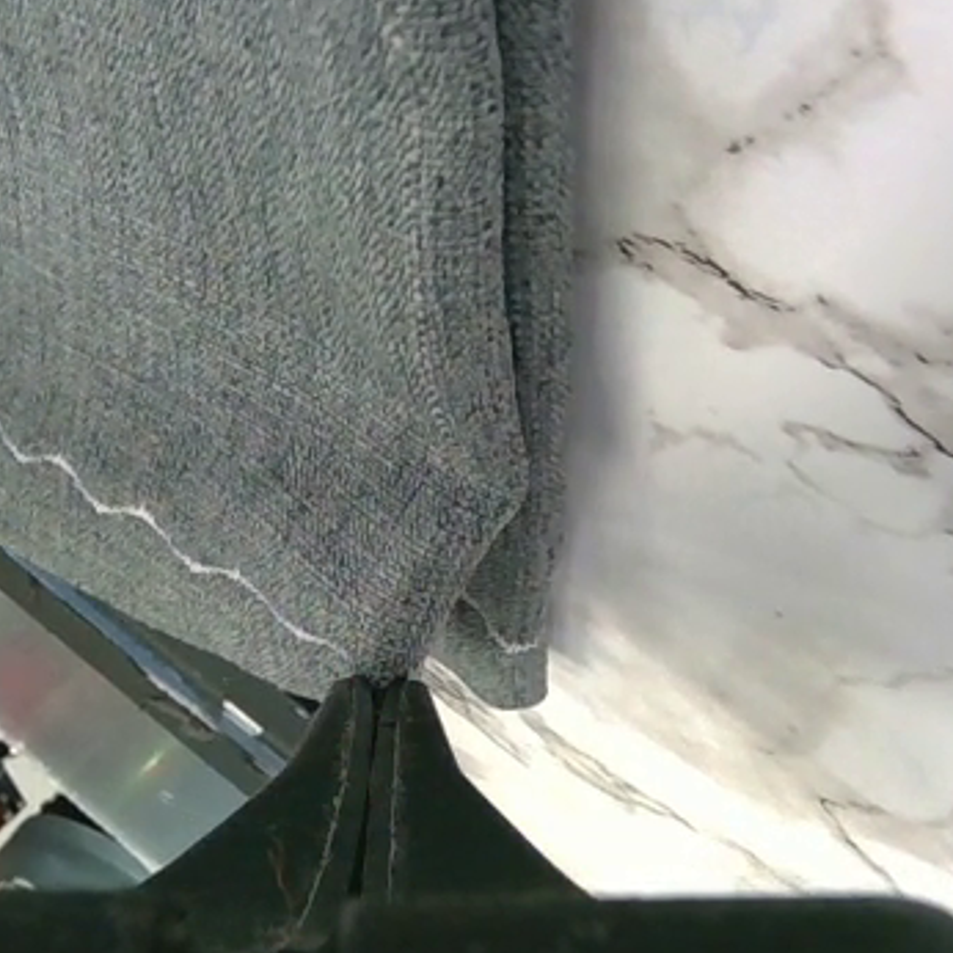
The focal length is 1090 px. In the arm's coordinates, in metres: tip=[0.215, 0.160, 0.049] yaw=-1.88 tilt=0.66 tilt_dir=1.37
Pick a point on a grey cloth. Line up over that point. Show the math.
Grey cloth: pixel (161, 199)
Spot straight below the gripper: (487, 588)
Error right in the picture: about -0.058 m
Error up in the picture: about 0.041 m
Picture right, in the arm's axes = (cos(yaw), sin(yaw)) = (cos(-1.88), sin(-1.88)) = (-0.304, -0.953)
Picture up, in the arm's axes = (-sin(yaw), cos(yaw)) = (0.953, -0.304)
Move = error right * picture right + error up * picture up = -0.058 * (-0.304, -0.953) + 0.041 * (0.953, -0.304) = (0.057, 0.043) m
Goal = tip + move = (0.215, 0.160) + (0.057, 0.043) = (0.272, 0.203) m
Length of the move = sqrt(0.057^2 + 0.043^2) = 0.071 m
Already lined up (within 0.02 m)? 0.071 >= 0.02, so no
